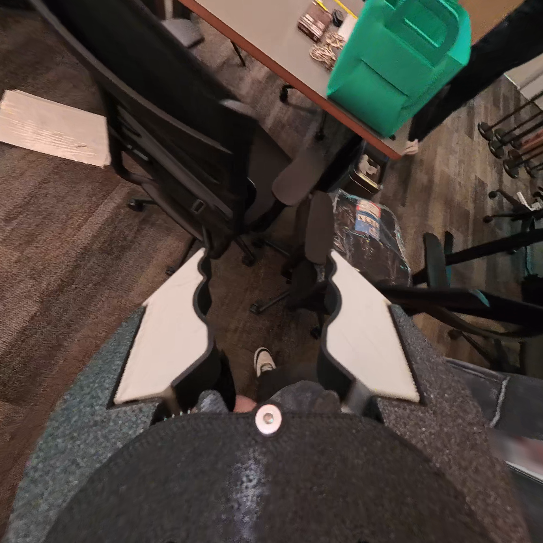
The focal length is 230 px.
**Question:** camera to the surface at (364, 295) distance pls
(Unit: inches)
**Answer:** 3.7

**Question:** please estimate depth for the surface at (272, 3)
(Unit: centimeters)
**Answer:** 84.7

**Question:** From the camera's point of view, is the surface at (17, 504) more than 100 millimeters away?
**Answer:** no

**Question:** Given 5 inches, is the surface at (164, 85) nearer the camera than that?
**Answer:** no

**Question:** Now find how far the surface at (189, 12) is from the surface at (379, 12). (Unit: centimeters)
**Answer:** 97.1

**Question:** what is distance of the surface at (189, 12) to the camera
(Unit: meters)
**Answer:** 1.069

